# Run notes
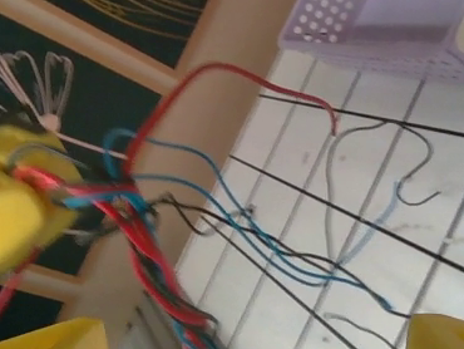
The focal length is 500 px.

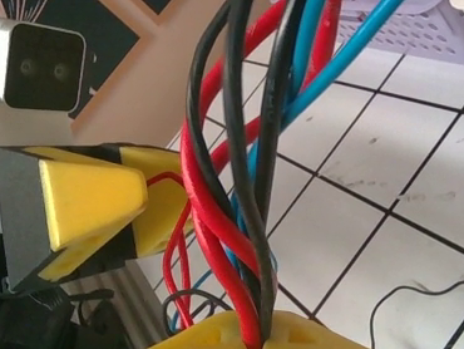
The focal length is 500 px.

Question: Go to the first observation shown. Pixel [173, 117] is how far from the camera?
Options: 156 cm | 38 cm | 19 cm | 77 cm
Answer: 77 cm

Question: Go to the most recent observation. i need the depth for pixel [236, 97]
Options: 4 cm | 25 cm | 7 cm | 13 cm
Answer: 7 cm

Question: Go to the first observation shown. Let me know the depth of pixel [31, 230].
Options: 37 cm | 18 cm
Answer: 18 cm

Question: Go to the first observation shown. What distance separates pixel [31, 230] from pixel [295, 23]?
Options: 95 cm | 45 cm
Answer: 45 cm

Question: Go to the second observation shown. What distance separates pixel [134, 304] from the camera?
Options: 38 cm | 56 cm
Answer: 56 cm

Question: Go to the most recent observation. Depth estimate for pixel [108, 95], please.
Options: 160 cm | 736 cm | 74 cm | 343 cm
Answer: 74 cm

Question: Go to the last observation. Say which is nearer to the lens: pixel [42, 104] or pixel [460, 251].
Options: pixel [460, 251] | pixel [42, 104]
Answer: pixel [42, 104]

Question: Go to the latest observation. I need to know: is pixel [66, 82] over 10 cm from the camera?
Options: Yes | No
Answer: Yes

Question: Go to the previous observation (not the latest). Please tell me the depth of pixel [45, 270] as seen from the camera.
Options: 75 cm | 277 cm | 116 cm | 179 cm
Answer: 75 cm

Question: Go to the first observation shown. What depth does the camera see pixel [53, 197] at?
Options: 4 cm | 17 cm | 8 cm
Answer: 17 cm

